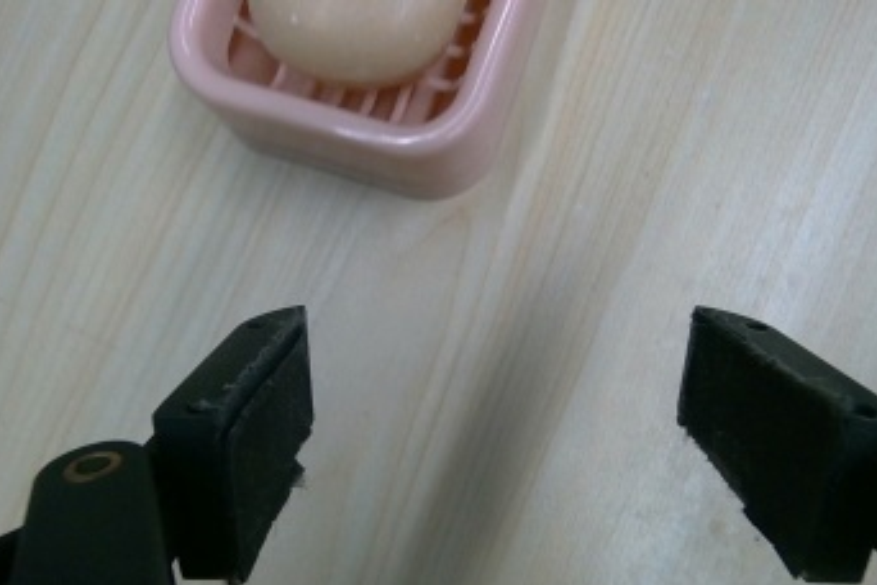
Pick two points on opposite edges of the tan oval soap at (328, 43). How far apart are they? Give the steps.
Physical size ~ 4.5 cm
Endpoints: (262, 43), (447, 43)
Size in the image = 447 - 262 = 185 px
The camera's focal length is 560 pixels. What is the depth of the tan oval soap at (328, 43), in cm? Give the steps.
Distance = focal length * physical size / size in the image = 560 * 4.5 / 185 = 13.6 cm
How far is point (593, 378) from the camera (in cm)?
15.5
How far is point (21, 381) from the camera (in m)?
0.170
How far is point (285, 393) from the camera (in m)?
0.085
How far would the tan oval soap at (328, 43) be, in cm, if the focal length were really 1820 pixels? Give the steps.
Distance = focal length * physical size / size in the image = 1820 * 4.5 / 185 = 44.3 cm
